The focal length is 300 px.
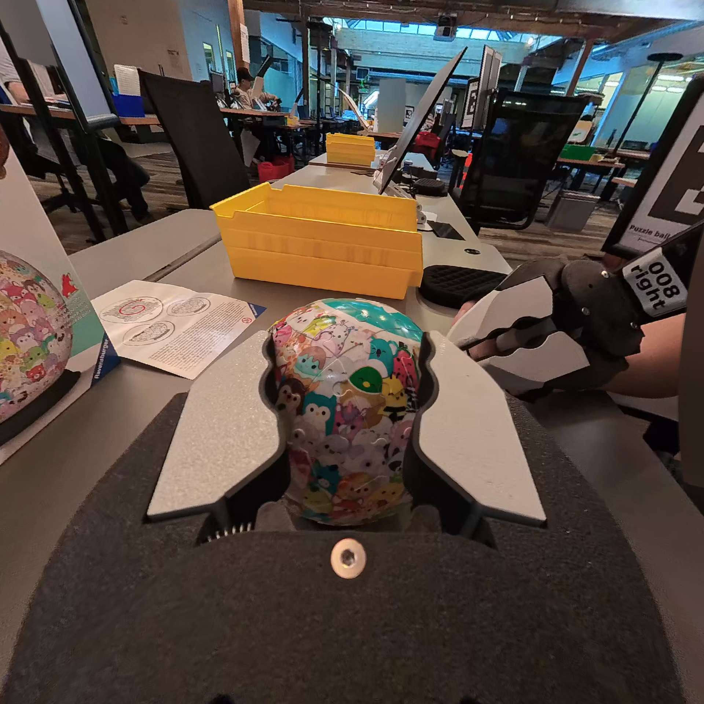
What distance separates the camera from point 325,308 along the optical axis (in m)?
0.150

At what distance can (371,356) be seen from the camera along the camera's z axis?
12.8cm

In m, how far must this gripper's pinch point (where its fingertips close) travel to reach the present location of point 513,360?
0.101

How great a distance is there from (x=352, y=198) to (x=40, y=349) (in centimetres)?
49.2

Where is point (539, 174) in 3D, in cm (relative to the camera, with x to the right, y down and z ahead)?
(108.0, -102.3, 170.5)

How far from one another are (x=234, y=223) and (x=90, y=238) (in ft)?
9.067

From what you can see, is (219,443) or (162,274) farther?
(162,274)

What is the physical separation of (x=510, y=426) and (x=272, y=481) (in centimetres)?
6.4

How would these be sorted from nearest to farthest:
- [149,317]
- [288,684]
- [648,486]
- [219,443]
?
[288,684]
[219,443]
[648,486]
[149,317]

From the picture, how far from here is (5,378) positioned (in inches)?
7.83

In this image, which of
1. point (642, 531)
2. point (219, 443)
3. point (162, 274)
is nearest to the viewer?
point (219, 443)

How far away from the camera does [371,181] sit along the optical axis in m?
1.439

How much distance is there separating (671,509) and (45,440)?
0.468m

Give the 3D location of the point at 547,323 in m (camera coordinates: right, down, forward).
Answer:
(0.136, -0.020, 0.205)

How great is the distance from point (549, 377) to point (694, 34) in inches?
338.15

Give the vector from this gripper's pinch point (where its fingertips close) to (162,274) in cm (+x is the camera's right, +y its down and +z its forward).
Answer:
(-28.8, -11.0, 30.7)

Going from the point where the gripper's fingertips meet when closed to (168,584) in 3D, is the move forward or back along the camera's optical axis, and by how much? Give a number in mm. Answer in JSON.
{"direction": "back", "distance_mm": 98}

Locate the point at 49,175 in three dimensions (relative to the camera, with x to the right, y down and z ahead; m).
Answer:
(-3.570, -2.081, 3.488)

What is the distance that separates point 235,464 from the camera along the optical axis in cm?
6.8

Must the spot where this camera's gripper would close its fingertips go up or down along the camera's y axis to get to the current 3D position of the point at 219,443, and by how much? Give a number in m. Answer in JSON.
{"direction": "down", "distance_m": 0.031}

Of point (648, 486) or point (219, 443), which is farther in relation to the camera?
point (648, 486)

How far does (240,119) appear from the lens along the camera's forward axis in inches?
154.31

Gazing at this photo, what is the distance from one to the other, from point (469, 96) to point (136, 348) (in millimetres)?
2949

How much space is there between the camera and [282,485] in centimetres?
7.6

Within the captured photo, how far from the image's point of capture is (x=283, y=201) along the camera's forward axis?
0.563 m

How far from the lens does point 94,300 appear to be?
0.373 m
